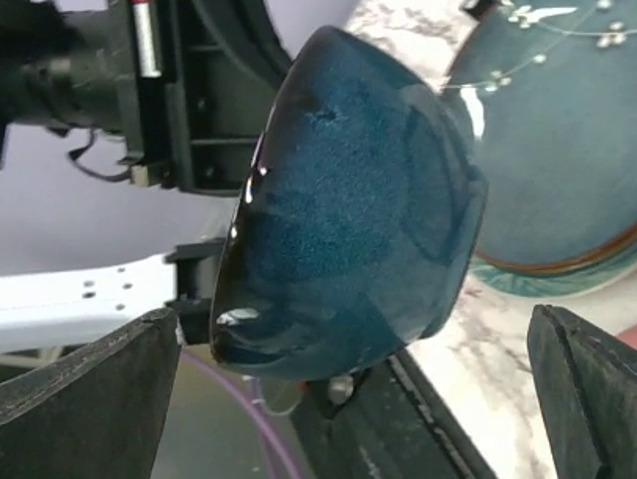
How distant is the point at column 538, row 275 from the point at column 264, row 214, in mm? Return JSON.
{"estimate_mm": 262}
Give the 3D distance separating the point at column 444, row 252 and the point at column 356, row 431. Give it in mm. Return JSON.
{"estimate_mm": 383}
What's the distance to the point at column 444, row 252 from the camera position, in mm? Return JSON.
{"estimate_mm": 178}
